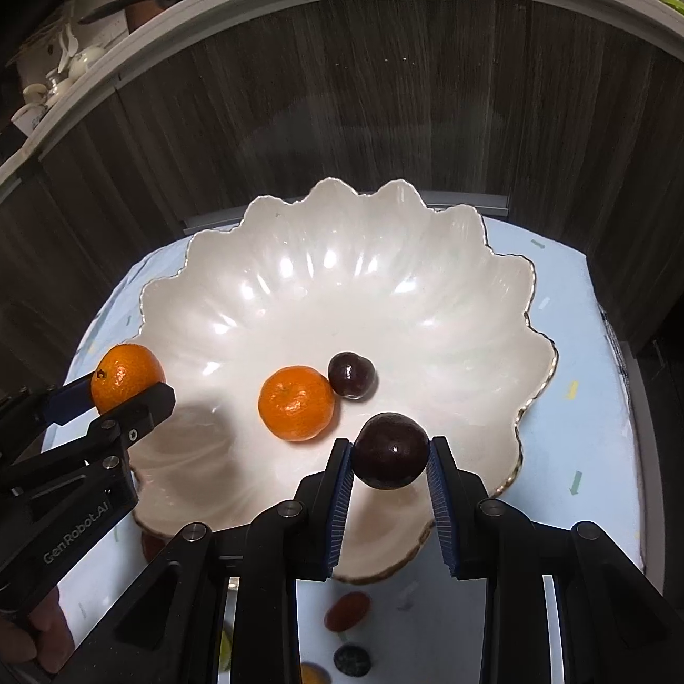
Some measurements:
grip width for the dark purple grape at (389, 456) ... 2.6 cm
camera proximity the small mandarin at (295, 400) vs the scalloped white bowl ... The small mandarin
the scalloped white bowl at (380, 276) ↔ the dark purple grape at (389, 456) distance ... 18.2 cm
